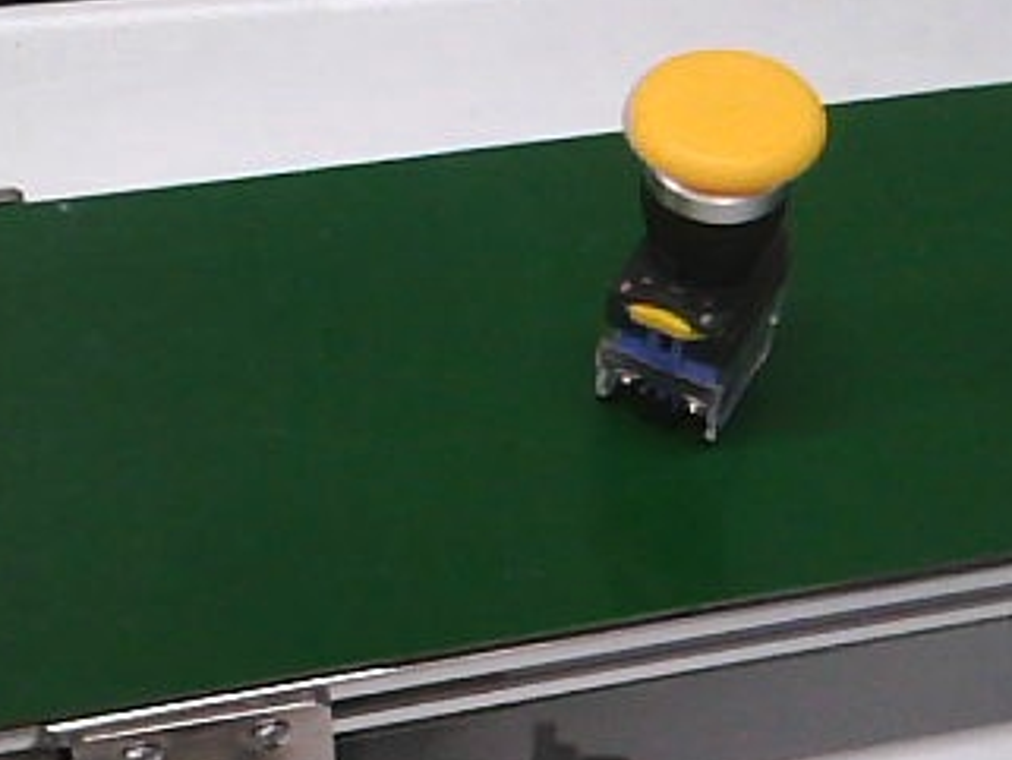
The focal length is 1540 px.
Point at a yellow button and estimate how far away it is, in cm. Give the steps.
Pixel: (726, 121)
Endpoints: (625, 122), (824, 122)
Apparent size = 824 - 625 = 199 px
Real size ≈ 3.6 cm
Depth = focal length * real size / apparent size = 1540 * 3.6 / 199 = 27.9 cm
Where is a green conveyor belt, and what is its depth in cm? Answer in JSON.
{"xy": [39, 461], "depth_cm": 33.1}
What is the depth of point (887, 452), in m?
0.340
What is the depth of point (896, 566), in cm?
32.2
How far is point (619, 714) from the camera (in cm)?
34.0
